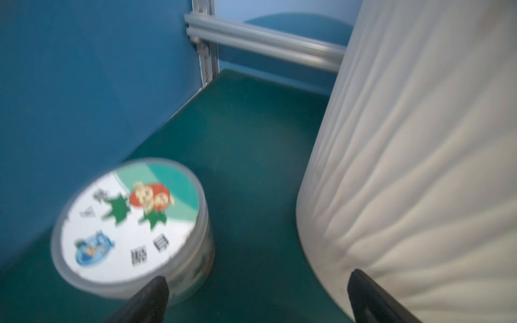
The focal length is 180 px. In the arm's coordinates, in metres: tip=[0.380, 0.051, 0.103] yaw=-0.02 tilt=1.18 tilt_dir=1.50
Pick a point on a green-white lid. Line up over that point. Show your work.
Green-white lid: at (128, 224)
Where the gripper would land: (244, 300)
Error right in the picture ≈ -0.070 m
Error up in the picture ≈ 0.021 m
Picture right, in the arm's axes = (cos(yaw), sin(yaw)) = (cos(-0.02), sin(-0.02)) = (1.000, -0.020)
Picture up, in the arm's axes = (-sin(yaw), cos(yaw)) = (0.020, 1.000)
Move = error right × picture right + error up × picture up = -0.070 × (1.000, -0.020) + 0.021 × (0.020, 1.000) = (-0.070, 0.022) m
Goal = tip + move = (0.380, 0.051) + (-0.070, 0.022) = (0.310, 0.073) m
Distance to move = √((-0.070)² + 0.022²) = 0.073 m
Lined up before moving (within 0.02 m)? 0.073 ≥ 0.02, so no
